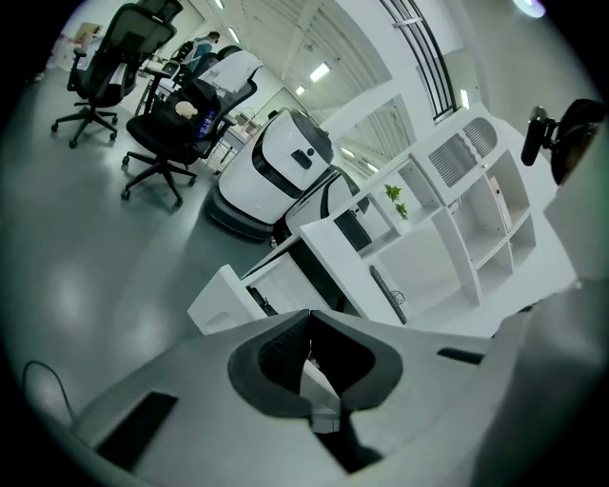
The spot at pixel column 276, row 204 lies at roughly 43.9 inches from the camera.
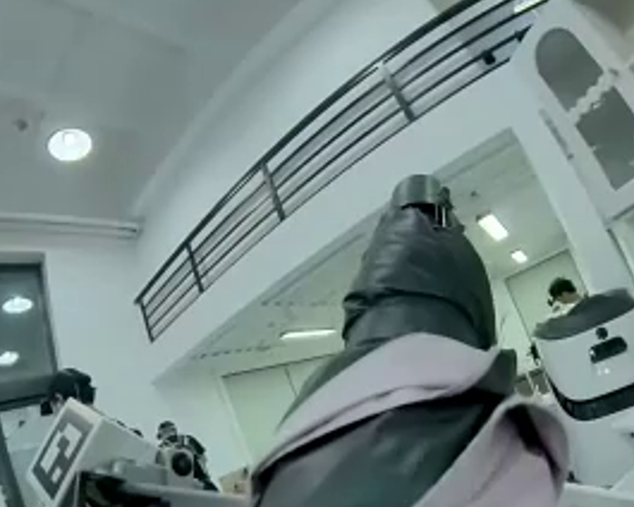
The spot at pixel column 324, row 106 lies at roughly 138.2 inches from the camera.
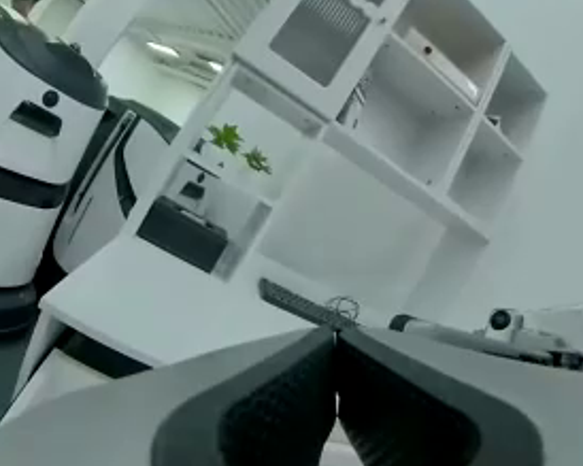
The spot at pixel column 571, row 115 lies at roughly 35.0 inches from the camera.
